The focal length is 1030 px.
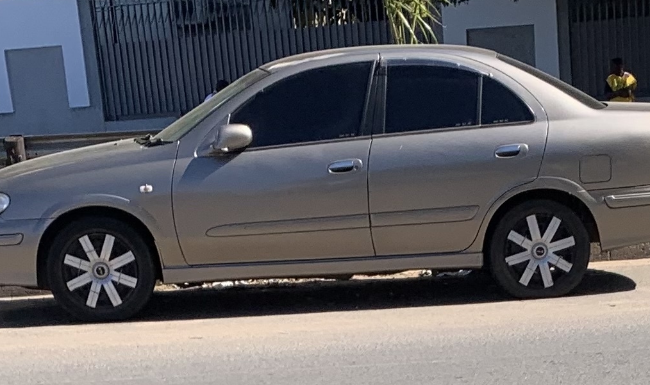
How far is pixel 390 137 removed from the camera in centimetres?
668

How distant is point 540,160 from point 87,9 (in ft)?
47.5

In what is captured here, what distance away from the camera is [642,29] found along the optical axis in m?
18.0

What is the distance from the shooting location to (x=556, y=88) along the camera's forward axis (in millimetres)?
6921

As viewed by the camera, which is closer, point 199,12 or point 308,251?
point 308,251

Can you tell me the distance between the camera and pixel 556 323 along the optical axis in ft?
20.6

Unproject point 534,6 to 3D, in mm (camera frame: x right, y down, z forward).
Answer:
(3634, -3229, 17998)

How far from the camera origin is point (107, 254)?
6.64 meters

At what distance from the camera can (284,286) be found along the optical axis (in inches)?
311

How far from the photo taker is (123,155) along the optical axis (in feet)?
22.1

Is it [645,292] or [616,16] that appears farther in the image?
[616,16]

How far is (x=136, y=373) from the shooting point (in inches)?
222

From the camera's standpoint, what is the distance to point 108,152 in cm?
687

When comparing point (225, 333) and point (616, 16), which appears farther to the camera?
point (616, 16)

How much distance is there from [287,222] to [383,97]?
1.04 metres

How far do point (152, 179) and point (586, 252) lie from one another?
2.86 metres

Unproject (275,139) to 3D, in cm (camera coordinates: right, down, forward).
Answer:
(-32, -34, 669)

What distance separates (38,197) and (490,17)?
12.8m

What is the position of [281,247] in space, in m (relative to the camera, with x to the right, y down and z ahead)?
(-0.28, 0.36, 6.66)

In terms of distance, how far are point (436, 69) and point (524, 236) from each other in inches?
48.9

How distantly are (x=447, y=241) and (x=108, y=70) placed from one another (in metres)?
14.1
